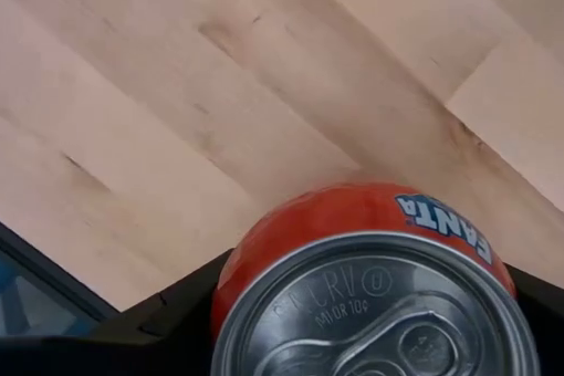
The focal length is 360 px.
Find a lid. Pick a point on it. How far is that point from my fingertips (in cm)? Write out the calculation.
Where the fingertips would meet: pixel (355, 261), depth ~ 10.9 cm
Lid: pixel (374, 317), depth ~ 6.2 cm
Forward = object depth - fingertip depth = 6.2 - 10.9 = -4.7 cm
Right of the fingertips ~ -0.1 cm
Down from the fingertips ~ 0.2 cm
Total distance = sqrt(forward**2 + right**2 + down**2) = sqrt((-4.7)**2 + (-0.1)**2 + 0.2**2) = 4.7 cm
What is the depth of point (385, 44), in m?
0.16
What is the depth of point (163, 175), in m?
0.18
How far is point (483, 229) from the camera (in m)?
0.17
